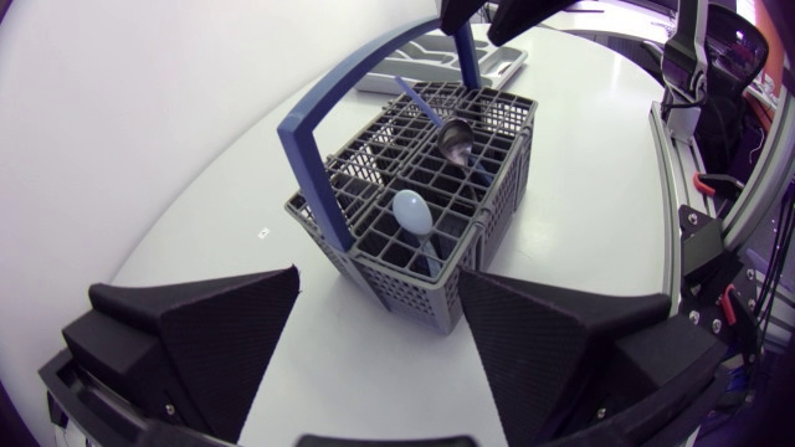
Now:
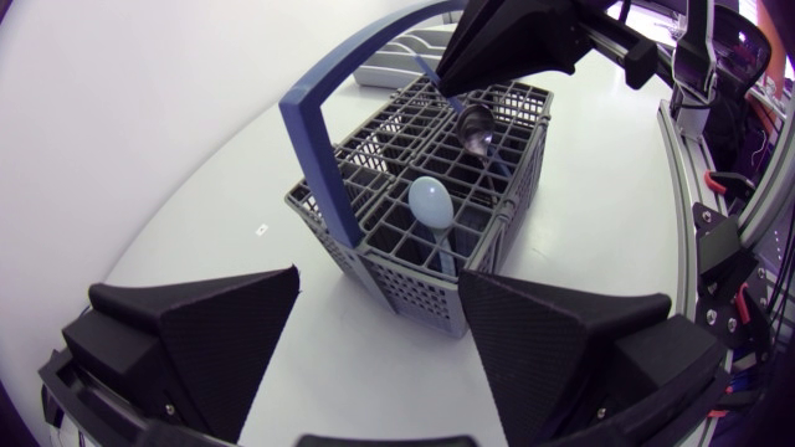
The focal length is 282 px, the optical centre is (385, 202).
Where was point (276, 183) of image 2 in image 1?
[277, 189]
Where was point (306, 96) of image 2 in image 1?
[299, 124]
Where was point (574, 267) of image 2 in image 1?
[559, 269]
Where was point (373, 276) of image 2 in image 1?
[365, 277]
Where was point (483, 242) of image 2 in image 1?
[460, 247]
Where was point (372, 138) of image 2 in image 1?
[364, 149]
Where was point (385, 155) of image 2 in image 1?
[376, 166]
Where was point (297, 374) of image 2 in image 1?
[297, 368]
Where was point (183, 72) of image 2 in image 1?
[185, 79]
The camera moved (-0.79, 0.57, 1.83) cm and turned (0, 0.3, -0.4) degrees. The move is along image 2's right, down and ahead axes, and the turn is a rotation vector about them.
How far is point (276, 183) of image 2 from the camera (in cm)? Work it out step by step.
Same point in image 1: (277, 189)
Lens distortion: small
With the camera's turn undone = (277, 189) rotated by (0, -0.3, 0.4) degrees = (275, 188)
Disparity in y = 188 - 183 = 5 px, too small to triangulate
Depth by eye ~ 43.6 cm
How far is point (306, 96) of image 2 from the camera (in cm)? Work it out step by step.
Same point in image 1: (299, 124)
Lens distortion: too large to triangulate
Depth by eye ~ 10.3 cm
